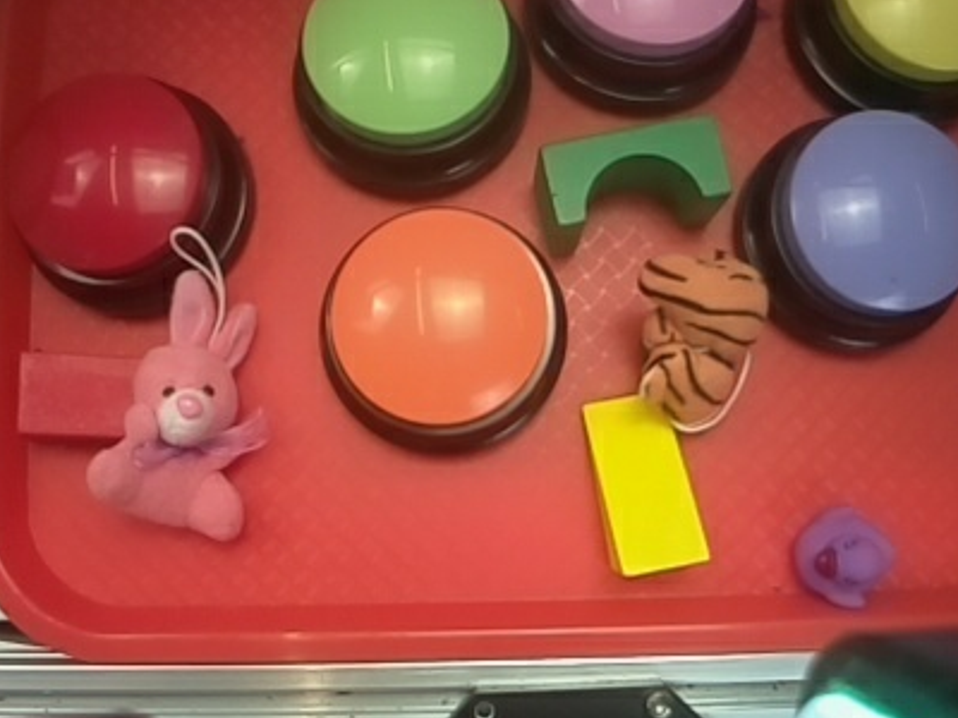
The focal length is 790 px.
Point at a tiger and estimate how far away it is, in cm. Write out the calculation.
Position in the image: (702, 331)
Opposite edges: (702, 257), (702, 429)
Apparent size = 429 - 257 = 172 px
Actual size ~ 5.9 cm
Distance = focal length * actual size / apparent size = 790 * 5.9 / 172 = 27.1 cm
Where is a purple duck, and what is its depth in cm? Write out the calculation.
Position in the image: (846, 554)
Opposite edges: (806, 526), (876, 588)
Apparent size = sqrt((876 - 806)**2 + (588 - 526)**2) = 94 px
Actual size ~ 3.3 cm
Distance = focal length * actual size / apparent size = 790 * 3.3 / 94 = 27.7 cm
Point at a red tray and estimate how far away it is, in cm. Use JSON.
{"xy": [46, 589], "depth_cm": 28.2}
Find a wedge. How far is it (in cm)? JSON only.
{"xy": [643, 487], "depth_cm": 27.8}
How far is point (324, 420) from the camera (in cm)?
29.0
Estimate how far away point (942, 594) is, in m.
0.286
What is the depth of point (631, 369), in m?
0.292
